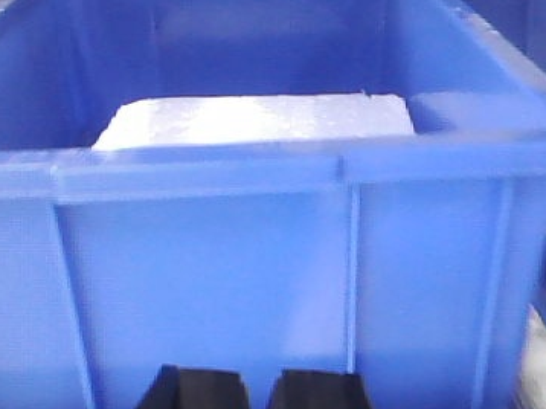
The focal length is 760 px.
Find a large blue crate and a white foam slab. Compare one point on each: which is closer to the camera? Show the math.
Large blue crate: pixel (209, 215), depth ≈ 35.3 cm
White foam slab: pixel (253, 124), depth ≈ 60.2 cm
Compare the depths: 35.3 < 60.2
Closer: large blue crate
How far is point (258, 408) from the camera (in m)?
0.444
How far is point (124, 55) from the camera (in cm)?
77.0
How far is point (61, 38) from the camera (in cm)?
74.8
